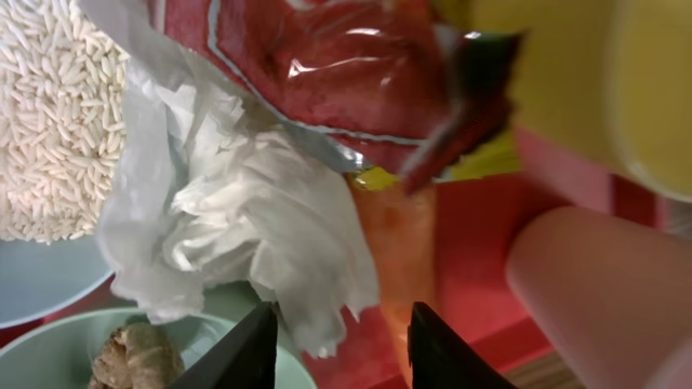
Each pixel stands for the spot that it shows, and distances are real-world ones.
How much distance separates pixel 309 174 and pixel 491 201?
0.339ft

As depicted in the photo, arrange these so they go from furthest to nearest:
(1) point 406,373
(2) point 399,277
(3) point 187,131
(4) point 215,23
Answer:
(1) point 406,373
(2) point 399,277
(3) point 187,131
(4) point 215,23

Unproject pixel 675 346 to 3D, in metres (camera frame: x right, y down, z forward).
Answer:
(0.089, 0.041, 0.094)

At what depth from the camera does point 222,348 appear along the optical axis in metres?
0.068

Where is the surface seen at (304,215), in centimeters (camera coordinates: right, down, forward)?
(-1.2, 0.6, 10.3)

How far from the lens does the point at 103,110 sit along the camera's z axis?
11.2cm

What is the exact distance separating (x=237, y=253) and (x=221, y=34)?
0.217ft

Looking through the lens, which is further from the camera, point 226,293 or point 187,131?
point 226,293

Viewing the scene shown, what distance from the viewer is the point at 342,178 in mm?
106

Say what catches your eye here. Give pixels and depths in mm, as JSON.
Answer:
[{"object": "crumpled white tissue", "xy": [250, 217], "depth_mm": 101}, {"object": "red snack wrapper", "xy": [346, 65], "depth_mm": 62}]

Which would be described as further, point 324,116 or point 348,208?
point 348,208

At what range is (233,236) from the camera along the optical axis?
0.340 feet

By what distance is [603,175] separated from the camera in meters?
0.173

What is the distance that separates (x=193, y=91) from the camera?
9.0cm

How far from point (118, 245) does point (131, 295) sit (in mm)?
15

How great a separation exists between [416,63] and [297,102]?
0.88 inches

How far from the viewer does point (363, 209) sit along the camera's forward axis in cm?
12.0

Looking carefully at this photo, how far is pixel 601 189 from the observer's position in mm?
176
